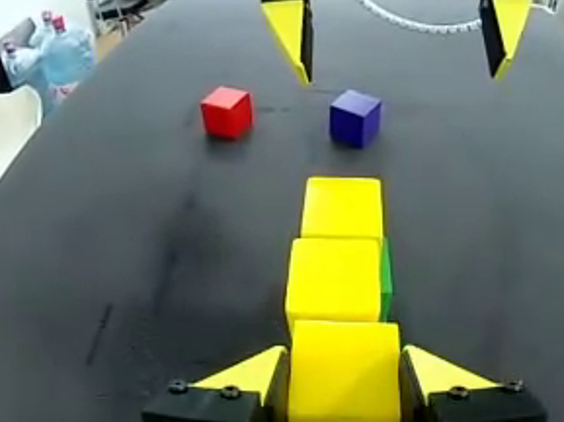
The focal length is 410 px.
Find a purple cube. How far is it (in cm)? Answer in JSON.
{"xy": [356, 110], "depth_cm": 31.0}
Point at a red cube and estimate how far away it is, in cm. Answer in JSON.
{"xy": [227, 108], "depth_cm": 31.1}
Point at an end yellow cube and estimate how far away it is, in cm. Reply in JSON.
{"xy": [334, 274], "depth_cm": 13.5}
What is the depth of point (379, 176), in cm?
30.4
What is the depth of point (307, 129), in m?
0.342
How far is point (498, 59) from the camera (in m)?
0.170
